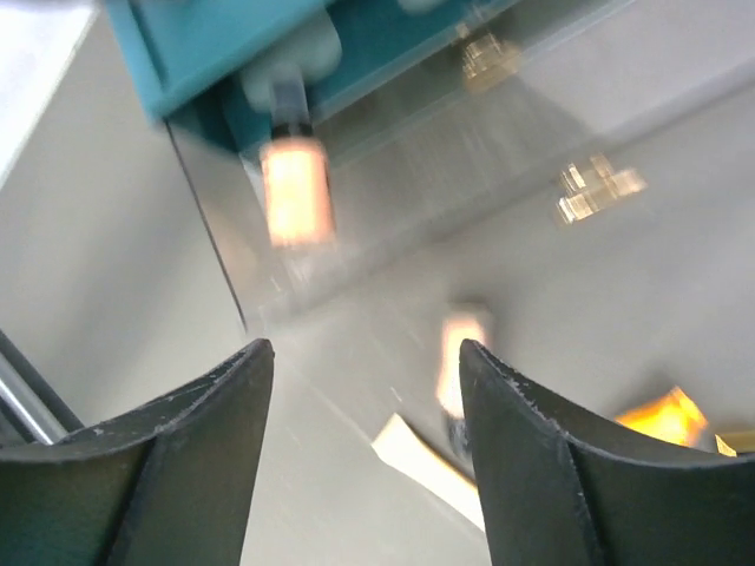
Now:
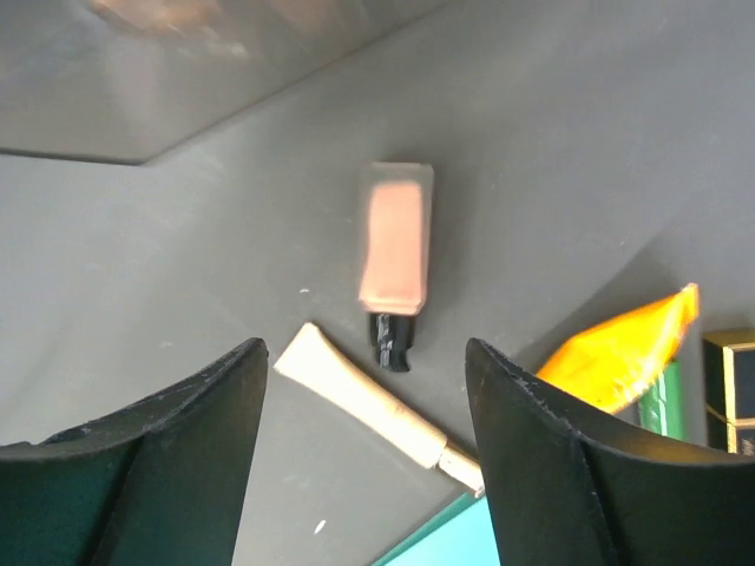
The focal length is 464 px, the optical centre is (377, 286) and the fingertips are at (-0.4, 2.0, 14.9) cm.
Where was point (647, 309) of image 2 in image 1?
[645, 406]
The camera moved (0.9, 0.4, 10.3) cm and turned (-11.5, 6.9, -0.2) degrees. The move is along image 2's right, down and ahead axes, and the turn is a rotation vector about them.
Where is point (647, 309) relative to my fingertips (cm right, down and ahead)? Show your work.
Match in image 1: (645, 406)
Lens distortion: small
Corrected for the turn = (645, 406) rotated by (11.5, -6.9, 0.2) degrees = (568, 307)
Shift in x = 568 − 647 = -79 px
Pixels from centre = 568 − 377 = 191 px
Depth = (focal length × move right − pixels from centre × move ahead) ÷ shift = (464 × 0.9 − 191 × 10.3) ÷ (-79) = (417.6 − 1967.3) ÷ (-79) = -1549.7 ÷ (-79) = 19.6 cm
Right of the camera = (x − centre x) × depth ÷ focal length = (647 − 377) × 19.6 ÷ 464 = 11.4 cm
Down from the camera = (y − centre y) × depth ÷ focal length = (309 − 286) × 19.6 ÷ 464 = 1.0 cm
Offset = (right, down, depth) − fingertips = (11.4, 1.0, 19.6) − (-0.4, 2.0, 14.9) = (11.8, -1.0, 4.7) cm
Between the fingers? no
